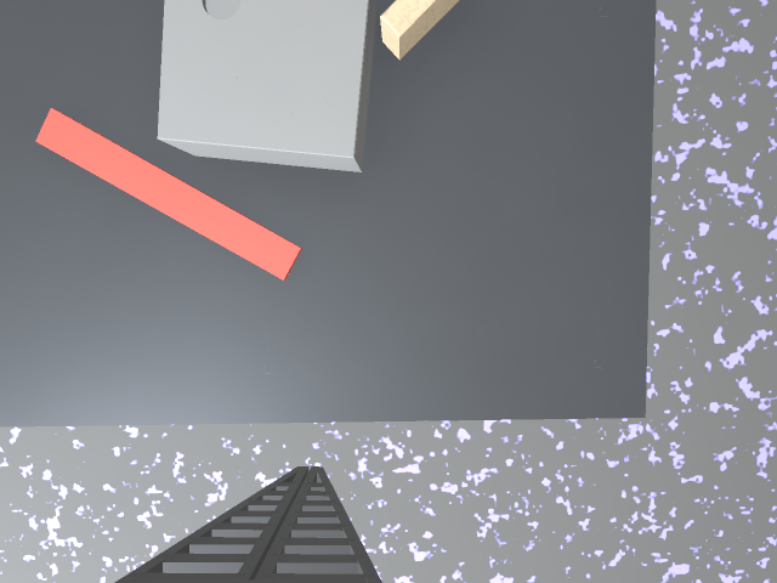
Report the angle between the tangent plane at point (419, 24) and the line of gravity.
1°

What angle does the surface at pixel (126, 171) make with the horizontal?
0°

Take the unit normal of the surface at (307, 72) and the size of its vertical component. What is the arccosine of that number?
0°

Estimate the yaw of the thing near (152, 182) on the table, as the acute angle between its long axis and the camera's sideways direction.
29°

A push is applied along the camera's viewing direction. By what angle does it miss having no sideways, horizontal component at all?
6°

